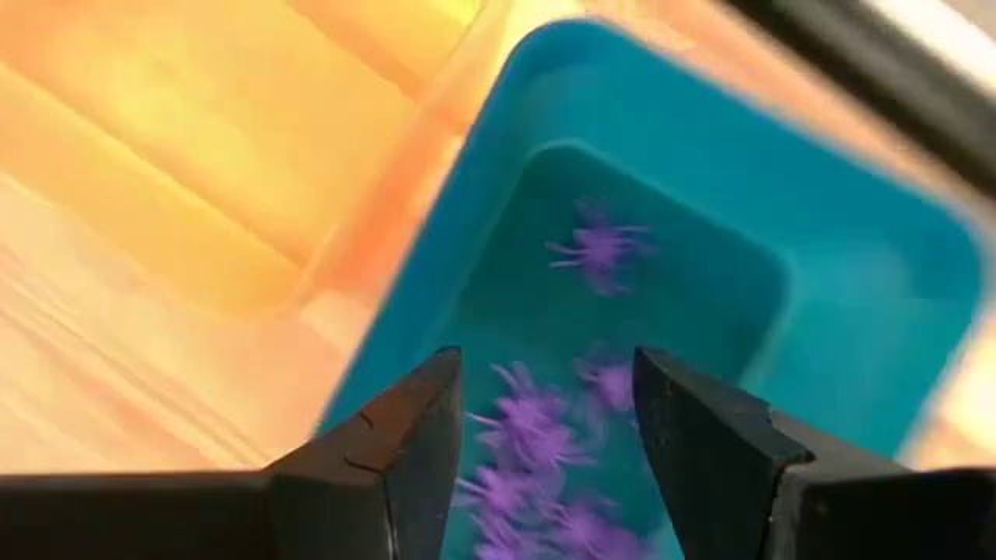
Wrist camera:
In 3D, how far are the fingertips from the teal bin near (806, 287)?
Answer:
Approx. 11.2 centimeters.
